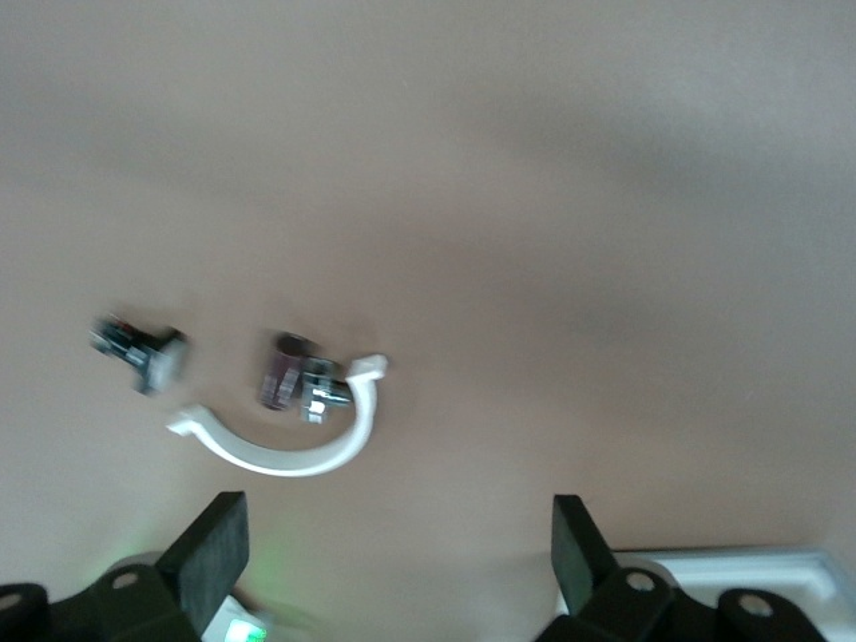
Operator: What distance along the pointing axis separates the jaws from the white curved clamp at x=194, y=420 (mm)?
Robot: 286mm
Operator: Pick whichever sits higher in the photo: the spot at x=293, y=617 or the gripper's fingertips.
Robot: the gripper's fingertips
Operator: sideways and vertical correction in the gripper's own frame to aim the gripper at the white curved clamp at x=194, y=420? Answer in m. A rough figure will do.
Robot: left by 0.20m / down by 0.05m
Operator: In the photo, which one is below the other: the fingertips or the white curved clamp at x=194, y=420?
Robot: the fingertips
